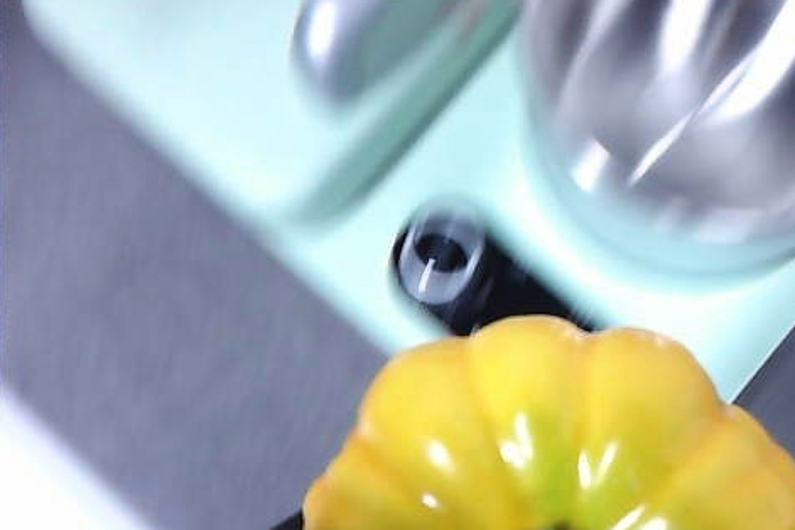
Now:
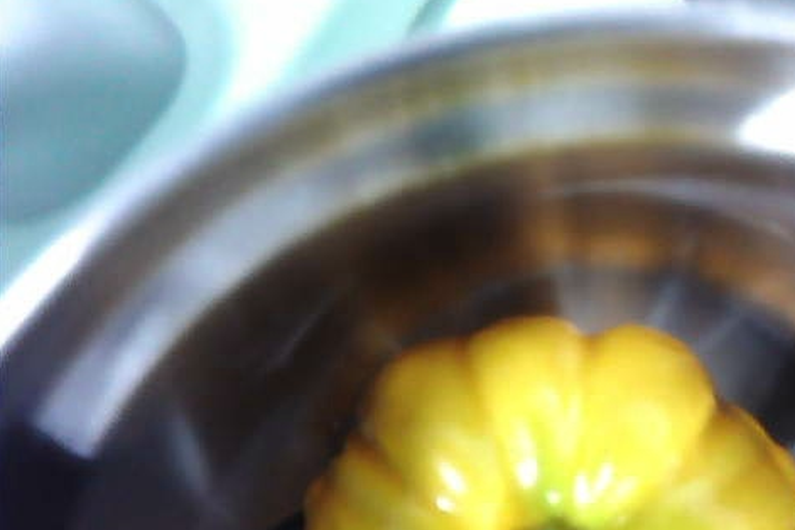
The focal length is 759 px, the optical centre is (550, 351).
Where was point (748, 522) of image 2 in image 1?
moved
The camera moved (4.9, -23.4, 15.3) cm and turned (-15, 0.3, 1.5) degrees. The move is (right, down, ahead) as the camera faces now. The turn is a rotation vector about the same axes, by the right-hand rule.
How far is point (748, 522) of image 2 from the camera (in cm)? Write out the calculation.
Same point in image 1: it moved, so can't triangulate
Depth ≈ 9.7 cm
